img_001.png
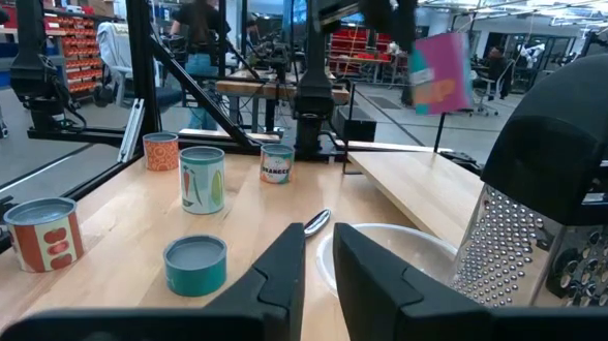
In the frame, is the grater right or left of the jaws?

right

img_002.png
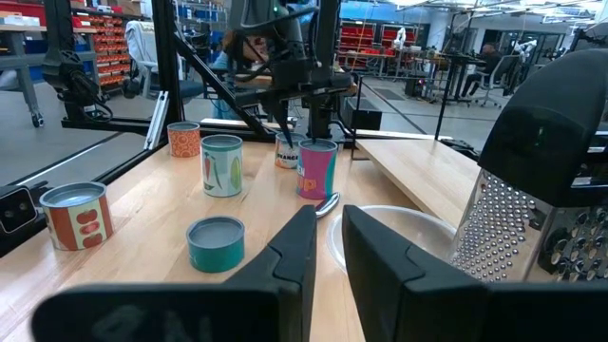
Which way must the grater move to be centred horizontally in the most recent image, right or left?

left

